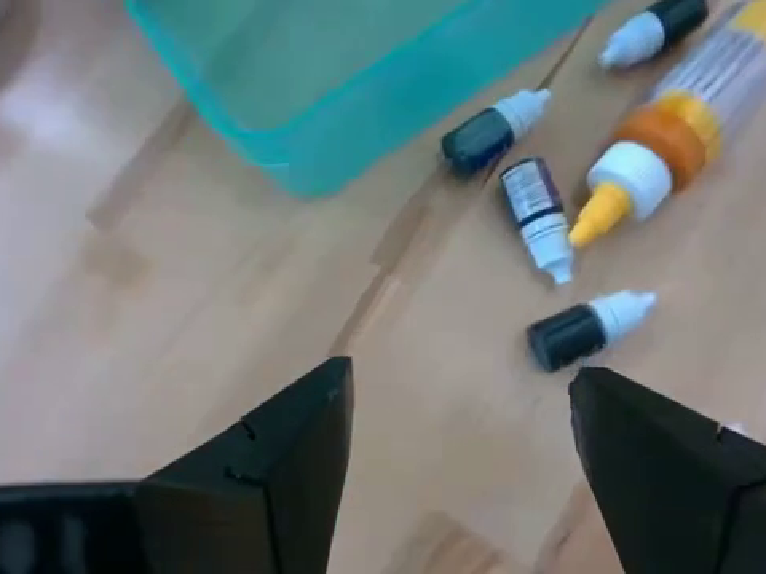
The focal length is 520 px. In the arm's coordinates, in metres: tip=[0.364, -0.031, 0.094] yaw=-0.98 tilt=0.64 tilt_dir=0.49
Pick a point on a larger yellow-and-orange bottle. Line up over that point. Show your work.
Larger yellow-and-orange bottle: pixel (687, 110)
Going straight down, the gripper lands at: (433, 409)
Gap right in the image ≈ 0.088 m
Gap up in the image ≈ 0.100 m
Image right, in the arm's axes = (cos(yaw), sin(yaw)) = (cos(-0.98), sin(-0.98)) = (0.557, -0.830)
Image up, in the arm's axes = (-sin(yaw), cos(yaw)) = (0.830, 0.557)
Move = gap right · image right + gap up · image up = 0.088 · (0.557, -0.830) + 0.100 · (0.830, 0.557) = (0.132, -0.017) m
New position = tip + move = (0.364, -0.031) + (0.132, -0.017) = (0.496, -0.048) m
Length of the move = √(0.132² + (-0.017)²) = 0.133 m
Lined up before the move (within 0.02 m)? 0.133 ≥ 0.02, so no
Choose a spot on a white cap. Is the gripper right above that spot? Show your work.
White cap: pixel (623, 311)
Going straight down, the gripper lands at: (433, 409)
Gap right in the image ≈ 0.066 m
Gap up in the image ≈ 0.033 m
Image right, in the arm's axes = (cos(yaw), sin(yaw)) = (cos(-0.98), sin(-0.98)) = (0.557, -0.830)
Image up, in the arm's axes = (-sin(yaw), cos(yaw)) = (0.830, 0.557)
Move = gap right · image right + gap up · image up = 0.066 · (0.557, -0.830) + 0.033 · (0.830, 0.557) = (0.064, -0.036) m
New position = tip + move = (0.364, -0.031) + (0.064, -0.036) = (0.428, -0.067) m
Length of the move = √(0.064² + (-0.036)²) = 0.073 m
Lined up (within 0.02 m)? 0.073 ≥ 0.02, so no
